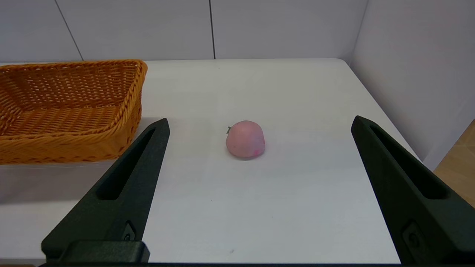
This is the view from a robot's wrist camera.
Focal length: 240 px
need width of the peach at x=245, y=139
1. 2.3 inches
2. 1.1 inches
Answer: 1.
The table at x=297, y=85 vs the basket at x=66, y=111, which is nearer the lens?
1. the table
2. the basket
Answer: 2.
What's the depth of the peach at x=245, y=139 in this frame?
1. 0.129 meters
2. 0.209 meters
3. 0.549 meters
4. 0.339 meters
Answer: 4.
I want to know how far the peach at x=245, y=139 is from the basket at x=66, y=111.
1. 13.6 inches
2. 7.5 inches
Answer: 1.
